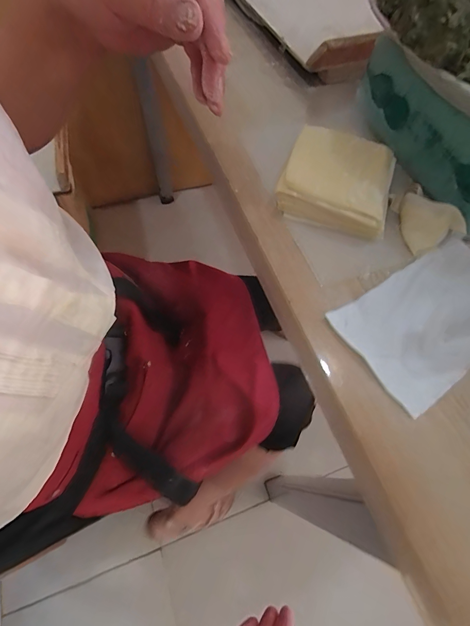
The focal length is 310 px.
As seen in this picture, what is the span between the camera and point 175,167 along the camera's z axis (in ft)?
3.65

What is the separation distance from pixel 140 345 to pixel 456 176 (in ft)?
1.16

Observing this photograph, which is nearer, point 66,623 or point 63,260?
point 63,260

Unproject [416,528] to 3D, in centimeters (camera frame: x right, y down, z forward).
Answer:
(10.9, 12.9, 18.8)

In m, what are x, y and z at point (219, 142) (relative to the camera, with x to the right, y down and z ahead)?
(-0.017, -0.184, 0.337)

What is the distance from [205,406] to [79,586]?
703mm

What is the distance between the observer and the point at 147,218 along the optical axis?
127.0cm

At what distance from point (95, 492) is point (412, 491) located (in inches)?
12.37

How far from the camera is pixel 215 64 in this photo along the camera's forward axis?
0.20m

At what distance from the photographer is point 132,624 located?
0.71 metres

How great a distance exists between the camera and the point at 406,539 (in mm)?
188

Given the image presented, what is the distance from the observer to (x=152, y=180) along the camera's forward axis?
3.782 feet

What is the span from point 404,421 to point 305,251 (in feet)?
0.51

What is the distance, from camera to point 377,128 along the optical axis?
1.130 ft

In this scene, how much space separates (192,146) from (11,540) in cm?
106.7

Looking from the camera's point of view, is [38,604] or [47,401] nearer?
[47,401]

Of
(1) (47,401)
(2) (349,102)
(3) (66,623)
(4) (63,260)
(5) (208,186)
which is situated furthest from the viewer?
(5) (208,186)

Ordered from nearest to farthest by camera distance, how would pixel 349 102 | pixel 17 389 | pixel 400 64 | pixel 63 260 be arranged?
pixel 17 389, pixel 63 260, pixel 400 64, pixel 349 102

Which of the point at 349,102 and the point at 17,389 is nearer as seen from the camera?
the point at 17,389

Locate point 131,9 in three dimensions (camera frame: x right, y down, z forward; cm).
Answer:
(-6.0, -17.6, 18.1)

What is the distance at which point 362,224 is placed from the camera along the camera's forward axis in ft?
0.90

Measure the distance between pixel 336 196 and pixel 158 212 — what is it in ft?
3.63

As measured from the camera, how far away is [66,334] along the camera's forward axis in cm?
21.4
